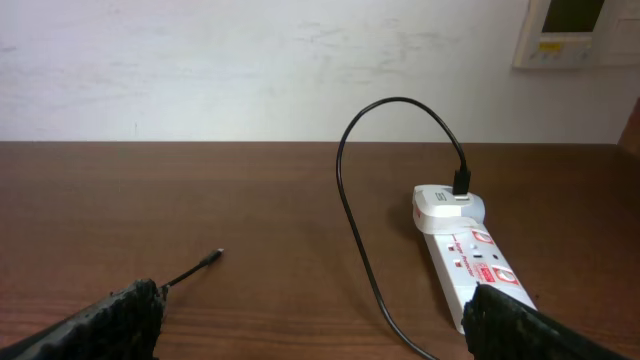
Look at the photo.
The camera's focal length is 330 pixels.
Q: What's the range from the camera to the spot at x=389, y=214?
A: 16.7 inches.
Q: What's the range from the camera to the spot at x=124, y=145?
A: 24.6 inches.
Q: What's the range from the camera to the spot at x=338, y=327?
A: 11.0 inches.
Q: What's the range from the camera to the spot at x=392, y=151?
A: 23.2 inches.
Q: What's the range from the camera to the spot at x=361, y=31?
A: 20.7 inches.
